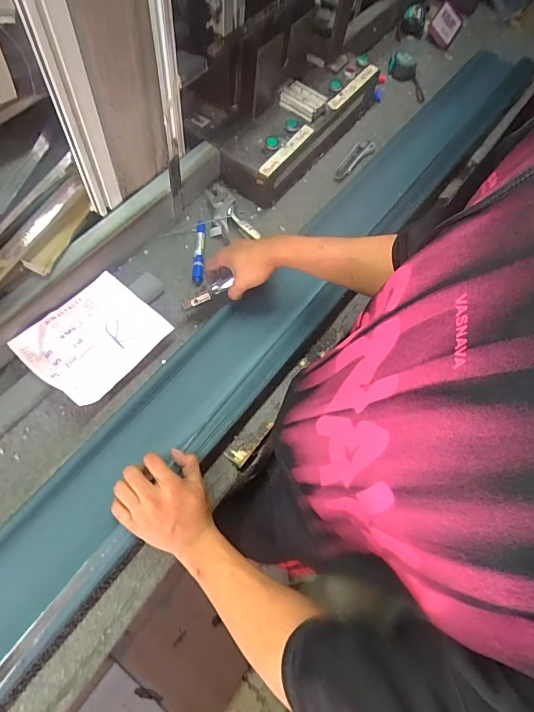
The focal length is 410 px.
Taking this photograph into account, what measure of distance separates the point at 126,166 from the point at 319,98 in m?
0.437

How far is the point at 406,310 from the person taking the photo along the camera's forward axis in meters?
0.315

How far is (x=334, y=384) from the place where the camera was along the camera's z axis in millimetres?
418

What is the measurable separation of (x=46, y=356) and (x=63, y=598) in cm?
34.1

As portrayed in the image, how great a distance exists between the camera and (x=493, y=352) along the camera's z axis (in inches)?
9.37

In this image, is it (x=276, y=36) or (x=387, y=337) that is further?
(x=276, y=36)

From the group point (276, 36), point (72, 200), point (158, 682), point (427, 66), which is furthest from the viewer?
point (158, 682)

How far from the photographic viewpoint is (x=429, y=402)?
261 millimetres

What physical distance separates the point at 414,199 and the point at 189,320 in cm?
51.6

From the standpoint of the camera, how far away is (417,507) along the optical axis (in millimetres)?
246

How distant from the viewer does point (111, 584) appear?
556mm

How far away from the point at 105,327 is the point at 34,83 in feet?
1.104

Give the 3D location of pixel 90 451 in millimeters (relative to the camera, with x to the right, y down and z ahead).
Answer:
(-253, 138, 594)

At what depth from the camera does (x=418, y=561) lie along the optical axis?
0.251 metres

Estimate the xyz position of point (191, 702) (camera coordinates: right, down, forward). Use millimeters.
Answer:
(-226, 1041, 1238)

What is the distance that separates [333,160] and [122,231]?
0.508 metres

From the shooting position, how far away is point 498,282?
25.1cm

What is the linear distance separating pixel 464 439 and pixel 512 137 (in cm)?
106.9

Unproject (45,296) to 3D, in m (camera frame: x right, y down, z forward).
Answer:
(-0.346, -0.093, 0.644)

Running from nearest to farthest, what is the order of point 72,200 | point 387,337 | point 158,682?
1. point 387,337
2. point 72,200
3. point 158,682

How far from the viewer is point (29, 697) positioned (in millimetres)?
504

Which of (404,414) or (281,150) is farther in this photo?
(281,150)

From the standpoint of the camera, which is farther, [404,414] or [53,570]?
[53,570]
